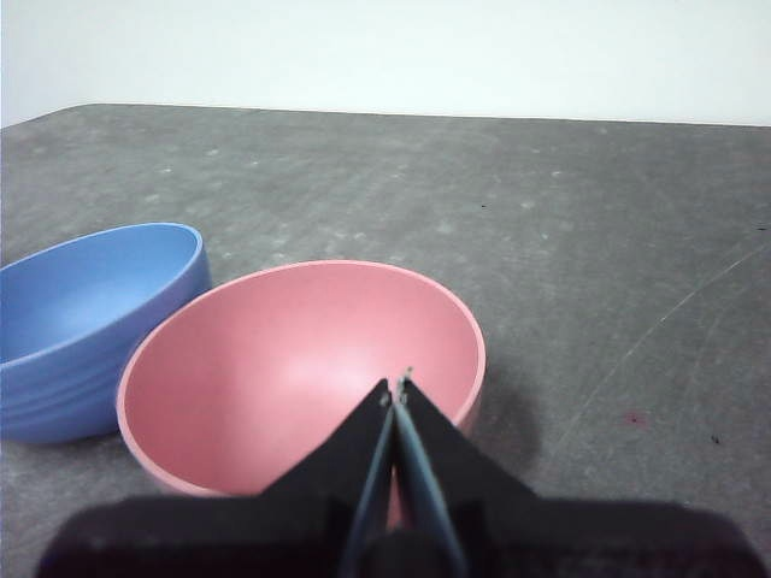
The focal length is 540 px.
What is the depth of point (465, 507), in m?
0.067
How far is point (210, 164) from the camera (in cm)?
64.8
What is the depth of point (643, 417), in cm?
28.3
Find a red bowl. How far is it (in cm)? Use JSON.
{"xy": [247, 378], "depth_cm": 28.2}
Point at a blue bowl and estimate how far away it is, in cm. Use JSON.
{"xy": [84, 298], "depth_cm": 34.3}
